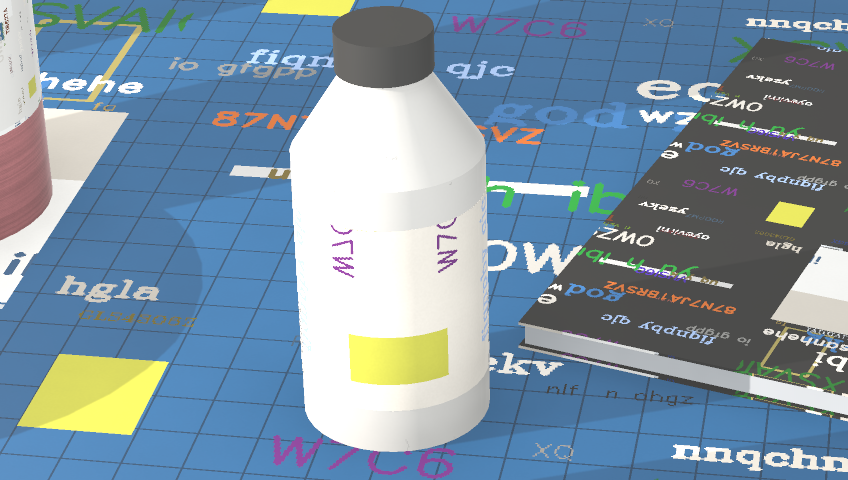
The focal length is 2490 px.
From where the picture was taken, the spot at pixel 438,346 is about 755 mm away.
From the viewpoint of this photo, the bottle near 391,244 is 734 mm away.
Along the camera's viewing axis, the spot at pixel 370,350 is 753 mm out.
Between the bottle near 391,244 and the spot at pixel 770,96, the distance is 274 mm.
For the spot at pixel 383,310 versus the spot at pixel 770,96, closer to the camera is the spot at pixel 383,310.
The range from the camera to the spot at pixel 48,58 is 1034 mm.
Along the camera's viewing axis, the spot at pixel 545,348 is 819 mm out.
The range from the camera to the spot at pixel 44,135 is 912 mm.
